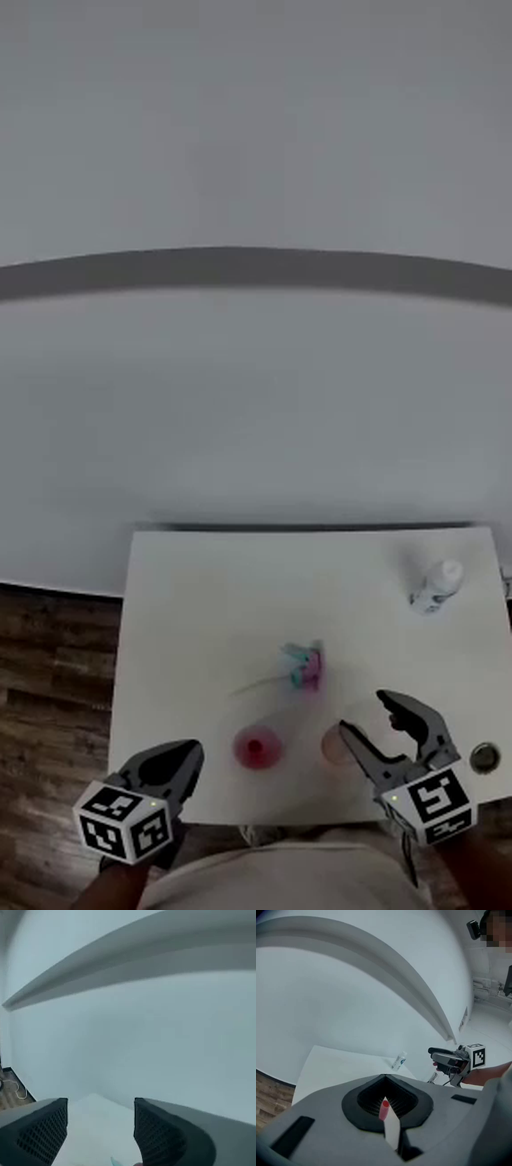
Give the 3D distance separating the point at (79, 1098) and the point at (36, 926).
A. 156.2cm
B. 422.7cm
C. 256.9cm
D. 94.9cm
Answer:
A. 156.2cm
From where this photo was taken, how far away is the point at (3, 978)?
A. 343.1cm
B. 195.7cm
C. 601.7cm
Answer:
B. 195.7cm
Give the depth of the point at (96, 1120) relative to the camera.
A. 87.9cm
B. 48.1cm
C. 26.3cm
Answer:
B. 48.1cm
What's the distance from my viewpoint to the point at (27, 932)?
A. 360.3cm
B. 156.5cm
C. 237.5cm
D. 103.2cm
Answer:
D. 103.2cm
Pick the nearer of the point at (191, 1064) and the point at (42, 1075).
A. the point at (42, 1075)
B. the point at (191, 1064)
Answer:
B. the point at (191, 1064)
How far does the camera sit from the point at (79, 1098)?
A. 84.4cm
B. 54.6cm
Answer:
A. 84.4cm
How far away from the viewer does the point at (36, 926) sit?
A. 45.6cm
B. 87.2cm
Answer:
B. 87.2cm
